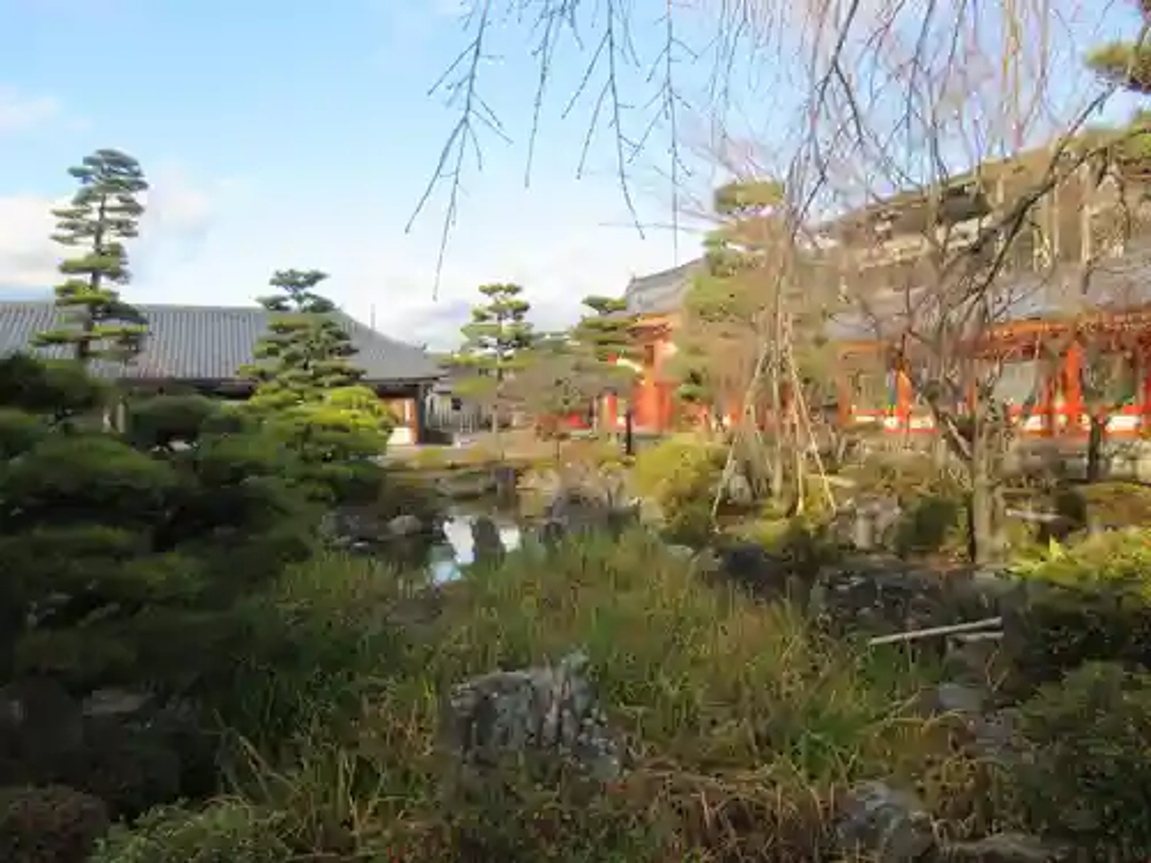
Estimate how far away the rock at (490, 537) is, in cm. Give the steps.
Opposite edges: (487, 516), (487, 561)
Actual size ≈ 32.9 cm
Size in the image = 561 − 516 = 45 px
Focal length ≈ 1040 px
Depth = focal length × actual size / size in the image = 1040 × 32.9 / 45 = 760.4 cm
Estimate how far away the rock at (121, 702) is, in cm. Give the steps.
Opposite edges: (82, 702), (149, 702)
Actual size ≈ 22.3 cm
Size in the image = 149 − 82 = 67 px
Depth = focal length × actual size / size in the image = 1040 × 22.3 / 67 = 346.1 cm
